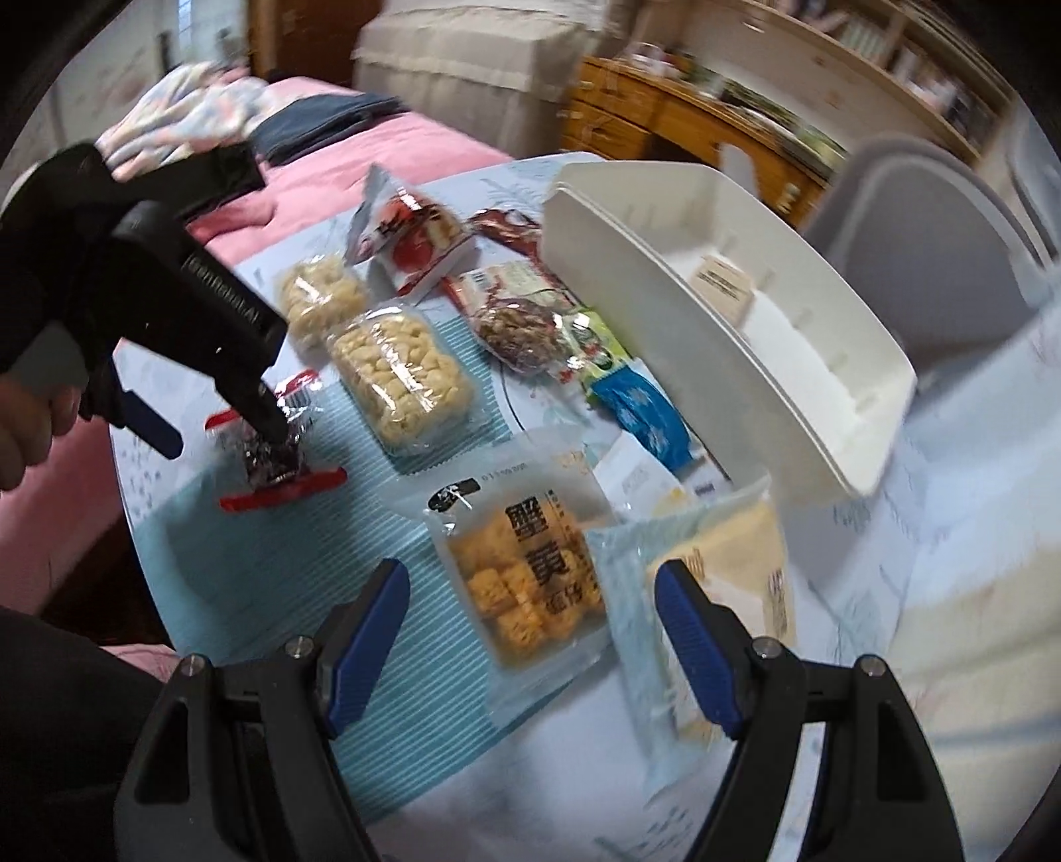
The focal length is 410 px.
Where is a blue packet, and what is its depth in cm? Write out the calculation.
Pixel: (637, 405)
Edges: (607, 375), (692, 460)
Apparent size = sqrt((692 - 607)^2 + (460 - 375)^2) = 120 px
True size ≈ 7.9 cm
Distance = focal length * true size / apparent size = 410 * 7.9 / 120 = 27.0 cm
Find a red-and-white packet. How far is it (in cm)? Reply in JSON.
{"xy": [412, 233], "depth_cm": 25.4}
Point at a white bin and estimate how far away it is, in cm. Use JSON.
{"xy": [743, 312], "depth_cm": 34.6}
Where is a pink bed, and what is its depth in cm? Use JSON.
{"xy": [372, 140], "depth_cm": 65.3}
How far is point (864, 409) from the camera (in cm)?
30.8
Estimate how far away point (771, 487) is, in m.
0.23
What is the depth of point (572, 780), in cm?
16.8
